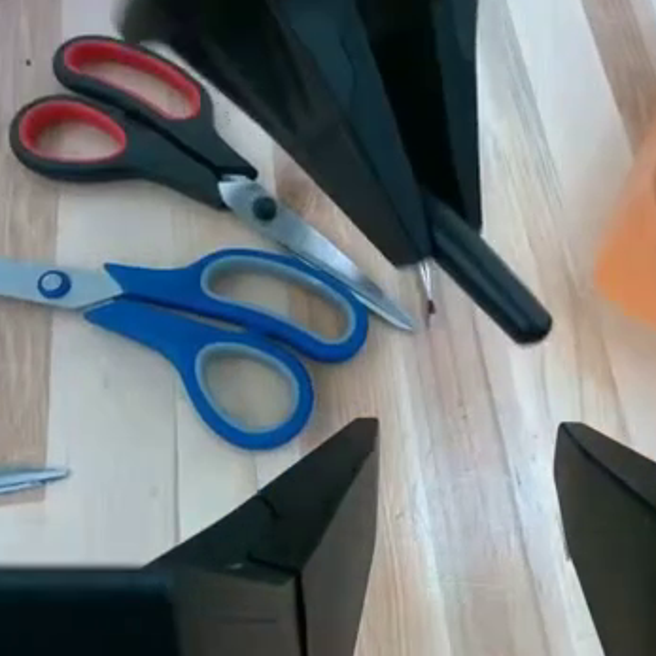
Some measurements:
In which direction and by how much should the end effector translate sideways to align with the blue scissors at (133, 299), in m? It's 0.118 m left.
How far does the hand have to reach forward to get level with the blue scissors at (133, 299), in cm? Something like 12.9 cm.
